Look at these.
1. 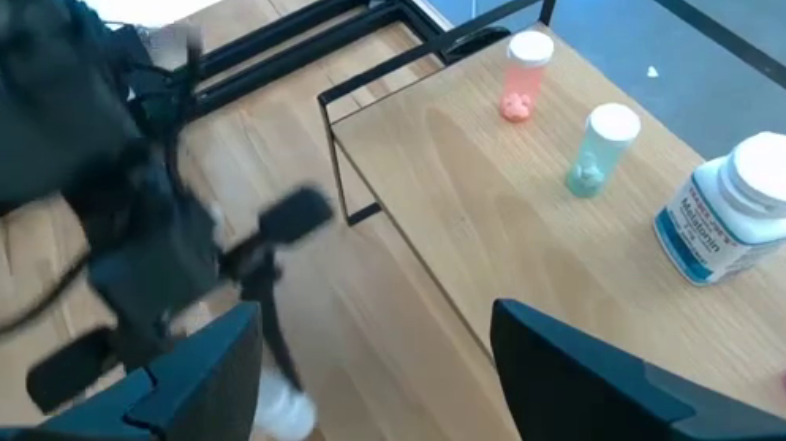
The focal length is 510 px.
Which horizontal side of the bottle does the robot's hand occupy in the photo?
left
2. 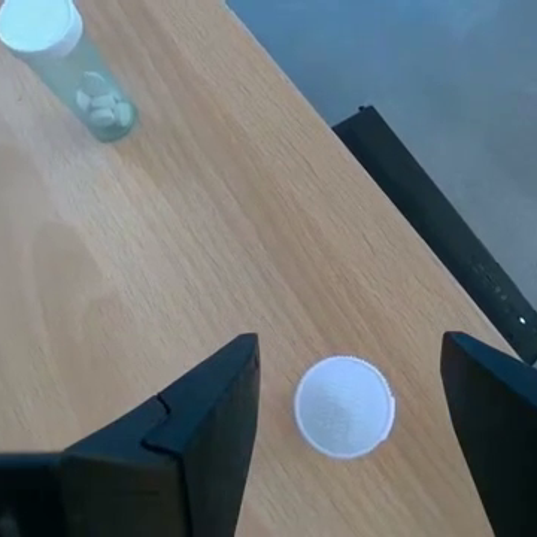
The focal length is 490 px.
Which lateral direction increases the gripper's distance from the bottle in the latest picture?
right
